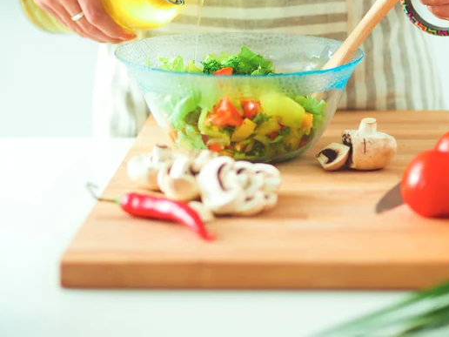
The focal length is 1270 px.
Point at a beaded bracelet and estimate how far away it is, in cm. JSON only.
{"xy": [435, 28], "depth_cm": 131.7}
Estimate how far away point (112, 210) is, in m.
1.045
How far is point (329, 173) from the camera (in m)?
1.132
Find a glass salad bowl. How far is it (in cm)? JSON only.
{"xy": [239, 90], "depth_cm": 111.7}
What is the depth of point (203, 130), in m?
1.128
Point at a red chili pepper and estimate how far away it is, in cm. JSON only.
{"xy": [159, 210], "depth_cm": 101.3}
